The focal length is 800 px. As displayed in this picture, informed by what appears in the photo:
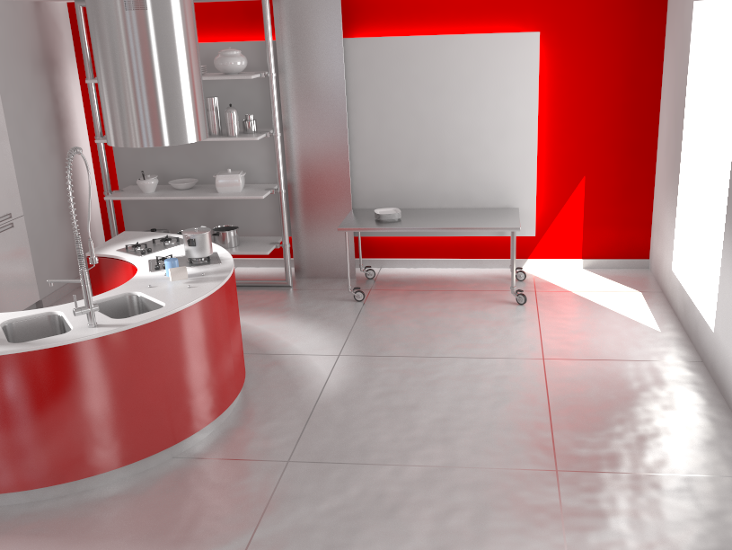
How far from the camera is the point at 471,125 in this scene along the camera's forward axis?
7131 mm

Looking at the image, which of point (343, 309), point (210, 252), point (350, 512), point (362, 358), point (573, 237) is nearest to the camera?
point (350, 512)

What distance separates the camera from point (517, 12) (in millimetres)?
7061

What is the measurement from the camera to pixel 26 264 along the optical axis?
7037 millimetres

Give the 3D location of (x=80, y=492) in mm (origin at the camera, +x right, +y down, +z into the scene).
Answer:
(-1536, 1174, 4334)

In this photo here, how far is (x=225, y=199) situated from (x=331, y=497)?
363 cm

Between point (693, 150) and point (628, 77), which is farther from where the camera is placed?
point (628, 77)

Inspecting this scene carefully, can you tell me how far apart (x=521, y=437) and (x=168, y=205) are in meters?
4.58

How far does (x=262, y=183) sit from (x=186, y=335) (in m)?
3.30

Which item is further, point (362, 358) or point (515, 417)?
point (362, 358)

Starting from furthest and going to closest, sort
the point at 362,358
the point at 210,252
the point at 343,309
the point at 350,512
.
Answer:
1. the point at 343,309
2. the point at 362,358
3. the point at 210,252
4. the point at 350,512

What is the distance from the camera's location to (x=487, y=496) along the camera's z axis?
13.4 ft

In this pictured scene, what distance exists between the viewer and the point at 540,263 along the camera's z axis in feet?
25.3

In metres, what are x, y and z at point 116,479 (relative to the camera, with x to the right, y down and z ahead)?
(-1.37, 1.13, 4.43)

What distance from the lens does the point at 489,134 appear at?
7.13 metres

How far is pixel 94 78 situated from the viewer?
23.7 feet

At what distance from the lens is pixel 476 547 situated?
3686mm

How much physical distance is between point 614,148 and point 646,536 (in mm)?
4431

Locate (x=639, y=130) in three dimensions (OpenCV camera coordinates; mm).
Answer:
(2491, -1315, 7195)

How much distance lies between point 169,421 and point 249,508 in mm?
762

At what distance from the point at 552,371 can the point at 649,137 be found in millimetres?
2890

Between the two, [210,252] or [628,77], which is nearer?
[210,252]

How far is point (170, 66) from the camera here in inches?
194
